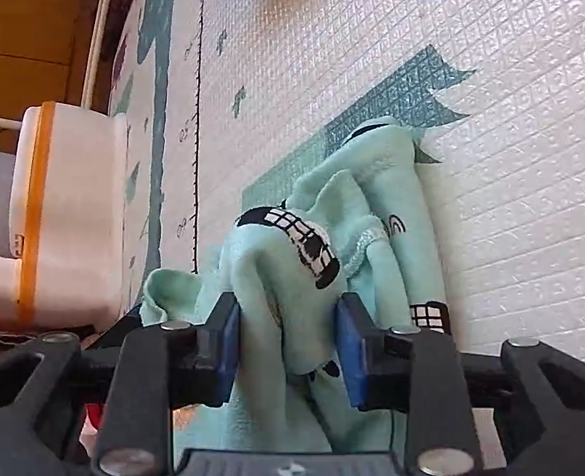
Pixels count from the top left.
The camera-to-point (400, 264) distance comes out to 0.191 m.
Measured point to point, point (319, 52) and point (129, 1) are 1.103 m apart.
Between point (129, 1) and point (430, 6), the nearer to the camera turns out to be point (430, 6).
